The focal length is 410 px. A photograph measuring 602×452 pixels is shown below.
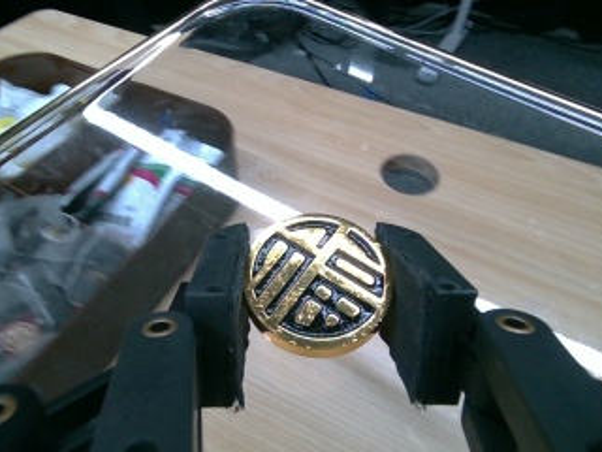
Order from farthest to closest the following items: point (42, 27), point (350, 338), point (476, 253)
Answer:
point (42, 27) > point (476, 253) > point (350, 338)

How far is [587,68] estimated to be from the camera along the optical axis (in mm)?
1689

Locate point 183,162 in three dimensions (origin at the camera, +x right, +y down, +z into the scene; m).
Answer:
(-0.084, -0.045, 0.287)

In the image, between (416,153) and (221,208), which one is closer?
(221,208)

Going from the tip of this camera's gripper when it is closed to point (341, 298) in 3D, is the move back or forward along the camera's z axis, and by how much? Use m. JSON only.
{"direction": "back", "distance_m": 0.026}

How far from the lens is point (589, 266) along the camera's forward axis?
30.7cm

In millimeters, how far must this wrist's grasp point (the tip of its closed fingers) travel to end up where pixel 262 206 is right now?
223

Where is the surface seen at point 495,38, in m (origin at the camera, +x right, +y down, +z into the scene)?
(0.845, -0.815, 1.823)

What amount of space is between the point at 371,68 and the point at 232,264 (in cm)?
172.9

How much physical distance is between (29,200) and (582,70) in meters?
2.02

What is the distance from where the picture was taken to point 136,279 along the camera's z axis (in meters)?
0.24

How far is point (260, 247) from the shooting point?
9.3 centimetres

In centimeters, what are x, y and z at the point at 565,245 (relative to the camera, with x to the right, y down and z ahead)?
(19.8, 1.5, 31.7)

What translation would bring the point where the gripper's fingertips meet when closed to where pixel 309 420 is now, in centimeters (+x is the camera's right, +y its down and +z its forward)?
(0.3, 10.5, 12.1)

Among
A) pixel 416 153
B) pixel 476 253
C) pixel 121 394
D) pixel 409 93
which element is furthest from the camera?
pixel 409 93

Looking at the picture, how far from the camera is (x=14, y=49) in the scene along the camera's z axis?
1.552ft

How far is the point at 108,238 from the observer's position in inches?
9.30

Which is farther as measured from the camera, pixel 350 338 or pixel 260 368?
pixel 260 368

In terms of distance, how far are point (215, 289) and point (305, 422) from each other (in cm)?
18.9

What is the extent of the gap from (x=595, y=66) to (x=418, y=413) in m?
1.97

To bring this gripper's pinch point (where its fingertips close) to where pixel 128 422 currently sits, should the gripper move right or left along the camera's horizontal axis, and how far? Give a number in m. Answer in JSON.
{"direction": "left", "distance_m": 0.023}

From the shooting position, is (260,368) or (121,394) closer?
(121,394)

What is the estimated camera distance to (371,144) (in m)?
0.38

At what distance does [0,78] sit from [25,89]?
0.80 inches

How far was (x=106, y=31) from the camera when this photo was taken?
0.50 meters

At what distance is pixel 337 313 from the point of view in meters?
0.09

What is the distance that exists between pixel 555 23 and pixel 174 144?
2.12 meters
